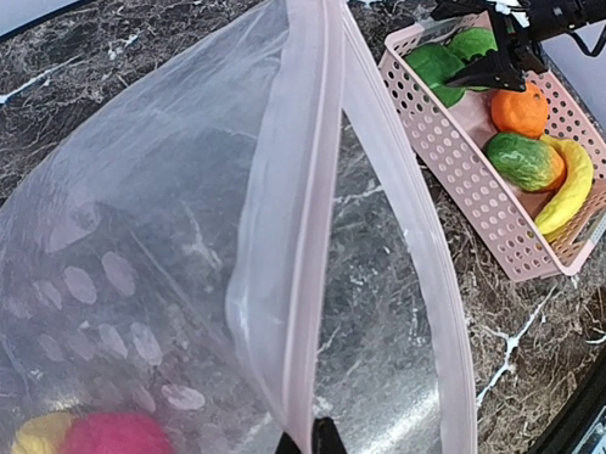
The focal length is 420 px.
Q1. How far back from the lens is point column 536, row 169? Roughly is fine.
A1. 413 millimeters

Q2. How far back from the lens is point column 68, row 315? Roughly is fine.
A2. 292 millimeters

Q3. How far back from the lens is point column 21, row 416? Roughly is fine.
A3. 242 millimeters

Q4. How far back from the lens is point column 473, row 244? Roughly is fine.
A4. 420 millimeters

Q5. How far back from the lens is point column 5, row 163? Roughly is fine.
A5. 331 millimeters

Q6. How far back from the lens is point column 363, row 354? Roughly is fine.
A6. 357 millimeters

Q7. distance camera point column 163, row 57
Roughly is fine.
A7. 405 millimeters

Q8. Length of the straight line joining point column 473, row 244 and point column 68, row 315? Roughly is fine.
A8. 393 millimeters

